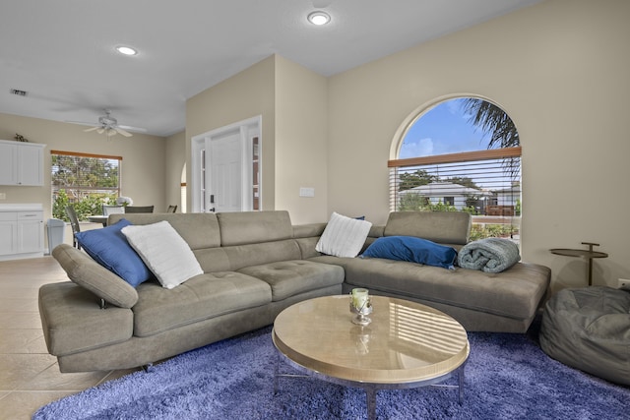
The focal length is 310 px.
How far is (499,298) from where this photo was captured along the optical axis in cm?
207

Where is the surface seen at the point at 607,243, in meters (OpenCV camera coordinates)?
(2.39, 0.27, 2.56)

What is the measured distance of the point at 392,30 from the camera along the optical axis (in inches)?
130

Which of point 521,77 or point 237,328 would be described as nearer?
point 237,328

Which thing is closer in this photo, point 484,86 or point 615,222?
point 615,222

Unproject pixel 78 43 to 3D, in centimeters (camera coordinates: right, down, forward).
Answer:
(-264, -186, 350)

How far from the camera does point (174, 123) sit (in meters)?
6.87

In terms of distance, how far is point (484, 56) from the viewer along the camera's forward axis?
10.4 ft

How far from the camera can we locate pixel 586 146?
2641 millimetres

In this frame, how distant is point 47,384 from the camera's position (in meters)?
1.71

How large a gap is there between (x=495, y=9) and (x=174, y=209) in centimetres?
578

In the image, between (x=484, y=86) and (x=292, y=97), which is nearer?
(x=484, y=86)

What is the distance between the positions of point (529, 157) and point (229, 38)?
3.29 metres

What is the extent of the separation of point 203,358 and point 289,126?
2.89 metres

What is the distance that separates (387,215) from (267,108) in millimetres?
2030

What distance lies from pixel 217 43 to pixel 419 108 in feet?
8.00

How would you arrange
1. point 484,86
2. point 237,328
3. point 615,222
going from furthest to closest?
point 484,86, point 615,222, point 237,328

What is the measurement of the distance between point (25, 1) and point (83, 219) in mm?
5242

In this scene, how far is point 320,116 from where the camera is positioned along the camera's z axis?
447 cm

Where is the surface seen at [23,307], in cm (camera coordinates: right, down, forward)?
(-280, 93, 301)

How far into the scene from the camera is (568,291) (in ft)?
7.29

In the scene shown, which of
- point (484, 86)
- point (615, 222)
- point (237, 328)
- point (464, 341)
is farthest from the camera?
point (484, 86)

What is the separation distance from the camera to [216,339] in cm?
205
